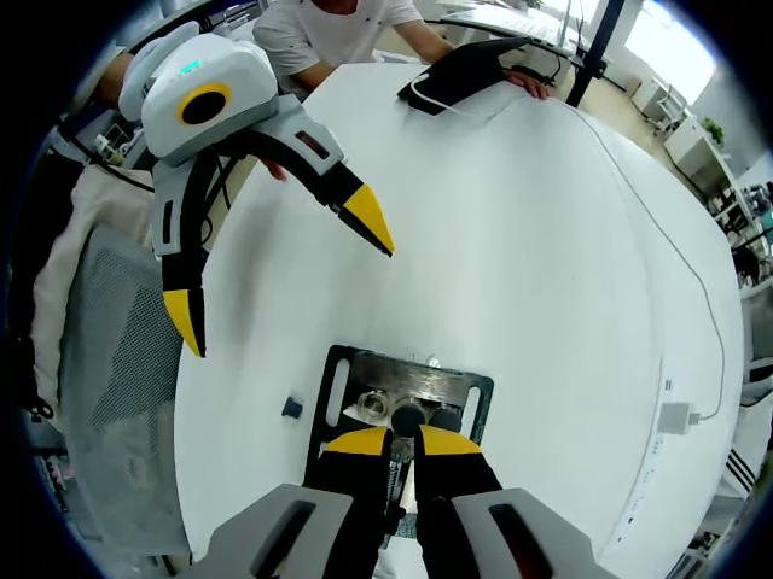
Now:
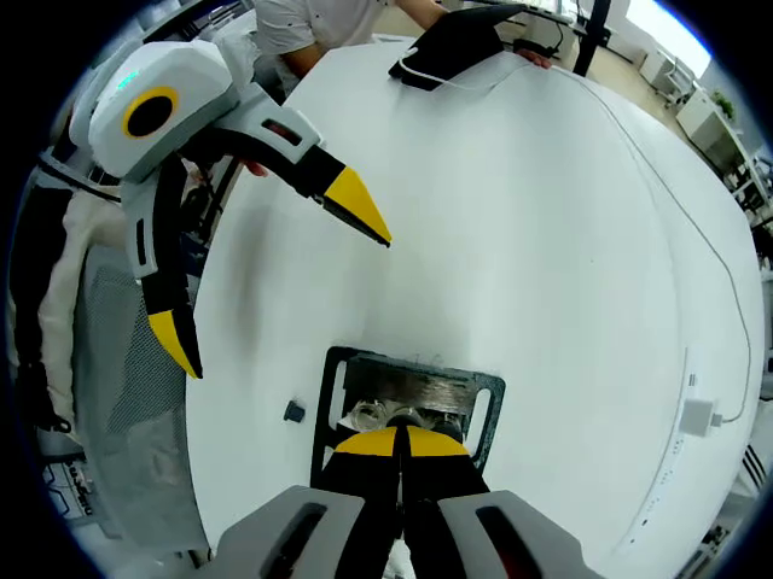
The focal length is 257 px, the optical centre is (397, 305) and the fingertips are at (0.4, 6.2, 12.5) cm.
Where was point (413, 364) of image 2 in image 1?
[412, 362]
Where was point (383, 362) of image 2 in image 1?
[386, 357]
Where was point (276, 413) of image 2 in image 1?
[274, 408]
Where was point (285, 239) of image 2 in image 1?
[292, 235]
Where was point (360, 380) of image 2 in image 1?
[367, 372]
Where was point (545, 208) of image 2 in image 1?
[532, 228]
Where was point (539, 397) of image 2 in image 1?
[524, 396]
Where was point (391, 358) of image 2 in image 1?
[390, 356]
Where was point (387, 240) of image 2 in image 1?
[390, 251]
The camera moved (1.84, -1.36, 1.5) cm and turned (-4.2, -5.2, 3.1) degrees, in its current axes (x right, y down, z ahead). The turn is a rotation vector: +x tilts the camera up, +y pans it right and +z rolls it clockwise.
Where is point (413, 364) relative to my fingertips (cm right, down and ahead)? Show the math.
In image 1: (412, 362)
Lens distortion: small
Corrected for the turn = (412, 362) rotated by (4.2, 5.2, -3.1) degrees = (438, 341)
Parallax in x = 438 − 413 = 25 px
Pixels from centre = 438 − 397 = 41 px
Depth = (focal length × move right − pixels from centre × move ahead) / parallax = (257 × 1.84 − 41 × 1.5) / 25 = (472.88 − 61.5) / 25 = 411.38 / 25 = 16.5 cm
Right of the camera = (x − centre x) × depth / focal length = (413 − 397) × 16.5 / 257 = 1.0 cm
Down from the camera = (y − centre y) × depth / focal length = (364 − 305) × 16.5 / 257 = 3.8 cm
From the fingertips = (right, down, depth) − fingertips = (1.0, 3.8, 16.5) − (0.4, 6.2, 12.5) = (0.6, -2.4, 4.0) cm
Between the fingers? no
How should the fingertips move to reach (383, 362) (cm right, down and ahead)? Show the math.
In image 1: (386, 357)
Lens distortion: small
Corrected for the turn = (386, 357) rotated by (4.2, 5.2, -3.1) degrees = (412, 338)
Parallax in x = 412 − 383 = 29 px
Pixels from centre = 412 − 397 = 15 px
Depth = (focal length × move right − pixels from centre × move ahead) / parallax = (257 × 1.84 − 15 × 1.5) / 29 = (472.88 − 22.5) / 29 = 450.38 / 29 = 15.5 cm
Right of the camera = (x − centre x) × depth / focal length = (383 − 397) × 15.5 / 257 = -0.8 cm
Down from the camera = (y − centre y) × depth / focal length = (362 − 305) × 15.5 / 257 = 3.4 cm
From the fingertips = (right, down, depth) − fingertips = (-0.8, 3.4, 15.5) − (0.4, 6.2, 12.5) = (-1.2, -2.8, 3.0) cm
Between the fingers? no
